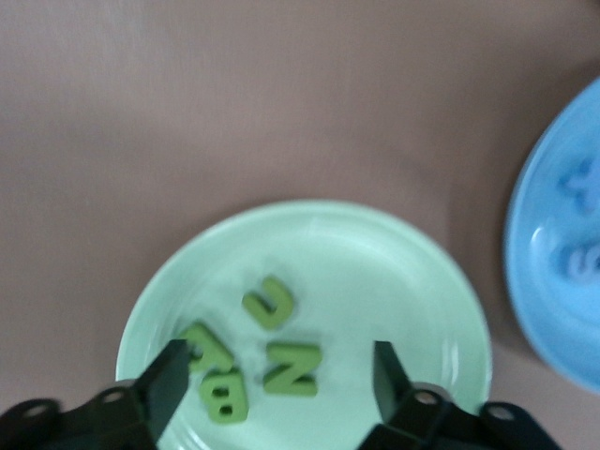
The green letter seen at (298, 358) within 2 inches of the fingers' ends? (Y/N)
Y
What translation, sideways and vertical only, points the jaws at the green plate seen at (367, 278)? Answer in inches.
1.8 inches to the right and 1.2 inches up, roughly.
distance camera the green plate
Answer in inches.
The green plate sits about 8.0 inches away.
